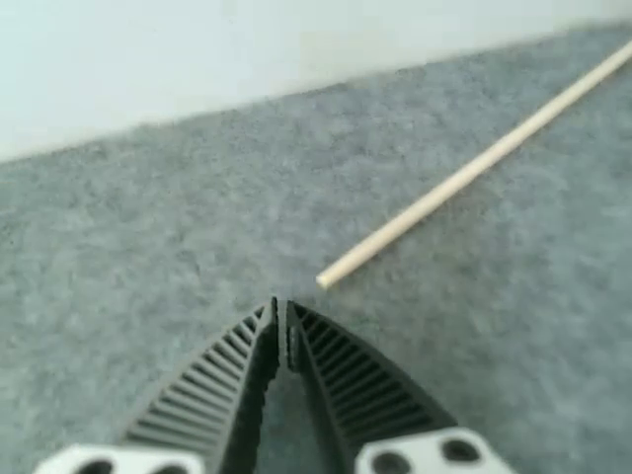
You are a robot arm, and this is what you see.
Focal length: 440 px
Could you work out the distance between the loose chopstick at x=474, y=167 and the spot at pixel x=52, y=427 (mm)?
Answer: 165 mm
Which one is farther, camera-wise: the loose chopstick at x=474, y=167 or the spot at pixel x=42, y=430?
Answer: the loose chopstick at x=474, y=167
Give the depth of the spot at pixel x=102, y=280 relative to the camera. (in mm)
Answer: 160 mm
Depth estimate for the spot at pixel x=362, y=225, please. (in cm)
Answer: 16.2 cm
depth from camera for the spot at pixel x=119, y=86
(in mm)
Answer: 195 mm
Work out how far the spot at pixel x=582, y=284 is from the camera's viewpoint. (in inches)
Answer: 5.4 in
